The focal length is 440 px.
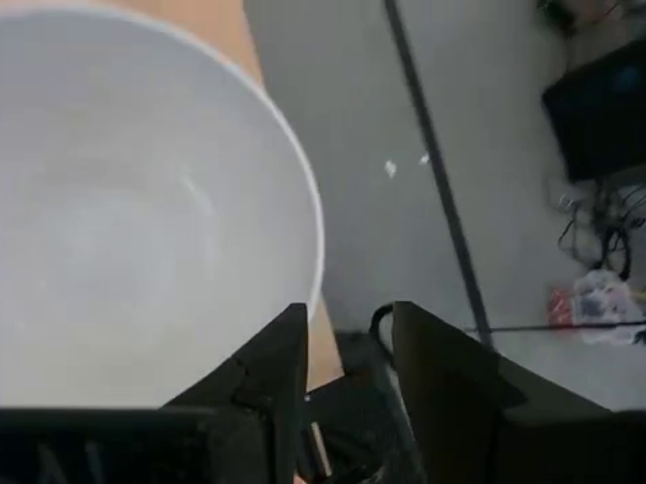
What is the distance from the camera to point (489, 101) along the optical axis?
188.8 cm

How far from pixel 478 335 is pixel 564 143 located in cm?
104.6

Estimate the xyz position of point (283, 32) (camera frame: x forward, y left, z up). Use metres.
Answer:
(1.441, 0.134, 0.697)

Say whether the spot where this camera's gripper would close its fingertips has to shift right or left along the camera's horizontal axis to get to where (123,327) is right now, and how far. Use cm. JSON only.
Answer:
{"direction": "left", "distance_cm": 9.6}

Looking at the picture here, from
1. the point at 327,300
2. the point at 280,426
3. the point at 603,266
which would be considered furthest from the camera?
the point at 603,266

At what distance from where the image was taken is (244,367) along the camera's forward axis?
6.9 cm

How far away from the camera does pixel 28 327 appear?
0.172m

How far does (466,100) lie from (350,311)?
1041 mm

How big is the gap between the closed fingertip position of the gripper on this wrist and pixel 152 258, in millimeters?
117

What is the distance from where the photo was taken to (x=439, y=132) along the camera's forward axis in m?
1.723

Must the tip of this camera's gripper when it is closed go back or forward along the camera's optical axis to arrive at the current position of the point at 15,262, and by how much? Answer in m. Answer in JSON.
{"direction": "forward", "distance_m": 0.061}

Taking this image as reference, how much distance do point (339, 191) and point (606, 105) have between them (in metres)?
1.277

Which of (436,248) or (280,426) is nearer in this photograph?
(280,426)

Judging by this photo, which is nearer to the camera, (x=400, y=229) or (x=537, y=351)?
(x=400, y=229)

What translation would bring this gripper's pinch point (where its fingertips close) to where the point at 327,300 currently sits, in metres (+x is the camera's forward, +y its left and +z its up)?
(1.268, -0.007, -0.166)

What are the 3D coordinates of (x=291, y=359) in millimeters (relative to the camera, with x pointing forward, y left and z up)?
(73, 5, -20)

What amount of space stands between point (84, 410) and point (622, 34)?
2.698 metres

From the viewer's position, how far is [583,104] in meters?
1.943

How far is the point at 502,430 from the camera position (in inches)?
2.27

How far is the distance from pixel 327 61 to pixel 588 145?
1.273 metres

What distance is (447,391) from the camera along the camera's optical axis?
0.074m

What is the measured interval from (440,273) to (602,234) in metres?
1.066

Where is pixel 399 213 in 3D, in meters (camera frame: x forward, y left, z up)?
(1.568, -0.270, 0.103)

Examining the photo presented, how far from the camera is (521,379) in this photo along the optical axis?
0.218 ft

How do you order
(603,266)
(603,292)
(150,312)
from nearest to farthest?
(150,312) < (603,292) < (603,266)

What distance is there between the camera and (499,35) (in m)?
1.990

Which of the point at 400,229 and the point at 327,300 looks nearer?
the point at 327,300
